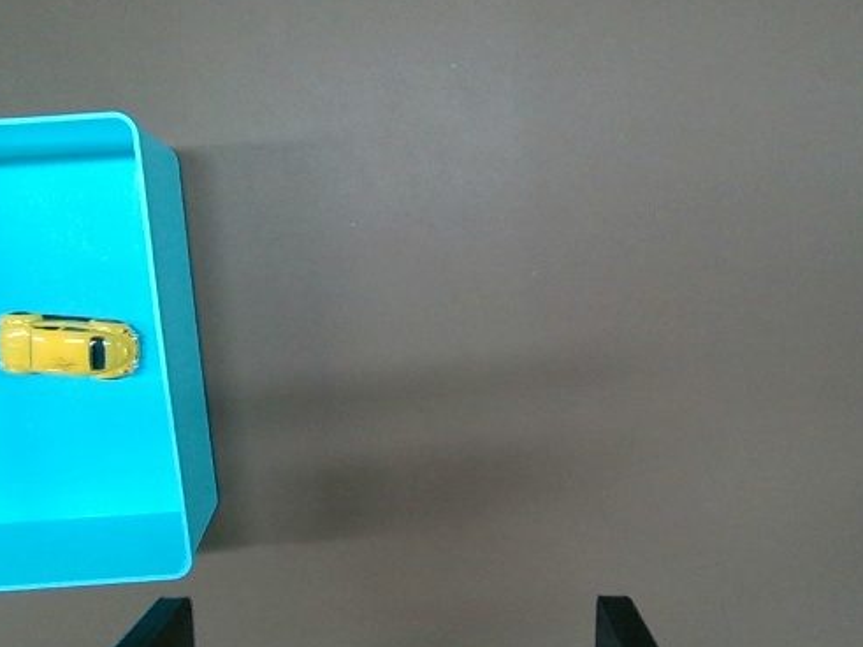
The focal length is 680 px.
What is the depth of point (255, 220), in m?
0.532
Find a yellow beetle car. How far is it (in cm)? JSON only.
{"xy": [50, 343], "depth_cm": 50.3}
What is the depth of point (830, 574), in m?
0.612
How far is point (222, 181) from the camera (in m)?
0.525
